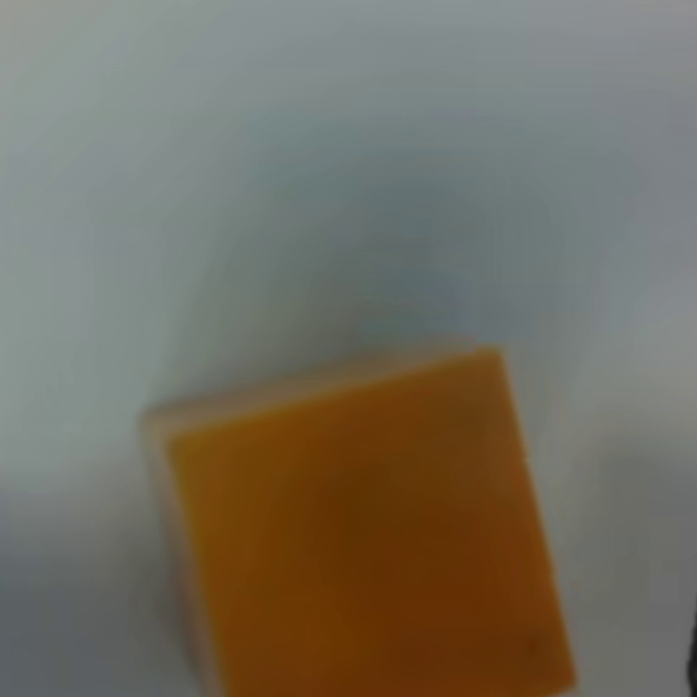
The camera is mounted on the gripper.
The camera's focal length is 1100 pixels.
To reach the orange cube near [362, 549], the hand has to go right.
